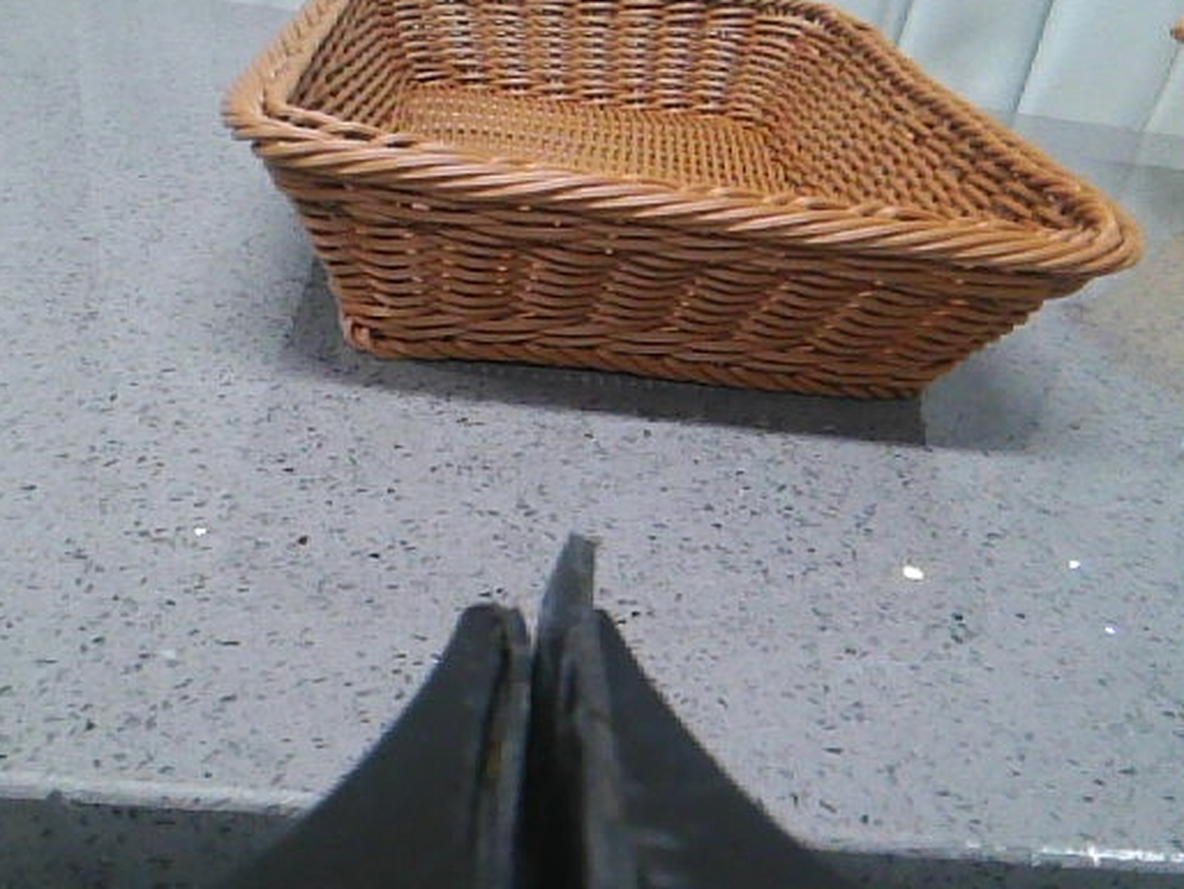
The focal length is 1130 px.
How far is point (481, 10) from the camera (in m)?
0.550
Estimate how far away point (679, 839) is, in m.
0.072
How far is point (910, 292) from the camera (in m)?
0.290
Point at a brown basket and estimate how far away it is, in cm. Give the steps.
Pixel: (661, 185)
Edges: (236, 138), (1132, 217)
Size in pixels = √((1132 − 236)² + (217 − 138)²) = 899 px
True size ≈ 23.4 cm
Distance = focal length × true size ÷ size in pixels = 1130 × 23.4 ÷ 899 = 29.4 cm
